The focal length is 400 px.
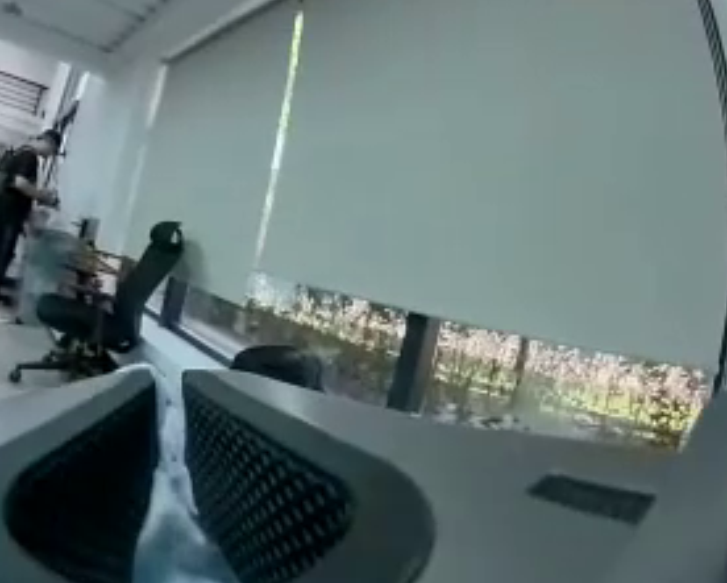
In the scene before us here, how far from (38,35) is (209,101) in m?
2.289

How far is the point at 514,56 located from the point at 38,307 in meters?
2.380

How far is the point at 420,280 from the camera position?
1428 millimetres

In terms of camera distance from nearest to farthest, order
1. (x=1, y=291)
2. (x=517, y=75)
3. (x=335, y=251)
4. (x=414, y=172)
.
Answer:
(x=517, y=75) < (x=414, y=172) < (x=335, y=251) < (x=1, y=291)

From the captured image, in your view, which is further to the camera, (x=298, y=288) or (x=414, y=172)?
(x=298, y=288)

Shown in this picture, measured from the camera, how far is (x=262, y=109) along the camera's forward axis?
1.987m

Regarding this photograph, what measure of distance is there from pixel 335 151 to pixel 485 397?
1.074 meters

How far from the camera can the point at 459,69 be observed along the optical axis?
137.7 centimetres

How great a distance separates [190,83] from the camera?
8.138 feet

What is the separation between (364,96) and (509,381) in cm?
117.0

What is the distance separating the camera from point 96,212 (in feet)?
9.243

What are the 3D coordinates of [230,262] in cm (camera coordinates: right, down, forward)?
(-66.3, -13.3, 200.2)

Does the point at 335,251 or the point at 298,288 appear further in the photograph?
the point at 298,288

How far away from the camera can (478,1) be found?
132.9 centimetres

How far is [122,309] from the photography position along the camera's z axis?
1.995 metres

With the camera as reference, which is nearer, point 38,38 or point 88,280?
point 88,280

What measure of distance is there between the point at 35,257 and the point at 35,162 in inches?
29.90

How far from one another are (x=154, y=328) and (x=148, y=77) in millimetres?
2177

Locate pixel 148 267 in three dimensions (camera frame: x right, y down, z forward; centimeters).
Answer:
(-119.1, -9.2, 207.0)

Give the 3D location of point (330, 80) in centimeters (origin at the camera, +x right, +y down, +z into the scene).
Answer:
(-8.9, -95.0, 172.0)

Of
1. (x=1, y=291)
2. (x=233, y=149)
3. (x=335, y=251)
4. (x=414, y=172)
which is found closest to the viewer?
(x=414, y=172)

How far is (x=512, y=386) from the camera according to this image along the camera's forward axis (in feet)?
4.574

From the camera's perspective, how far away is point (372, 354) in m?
1.662
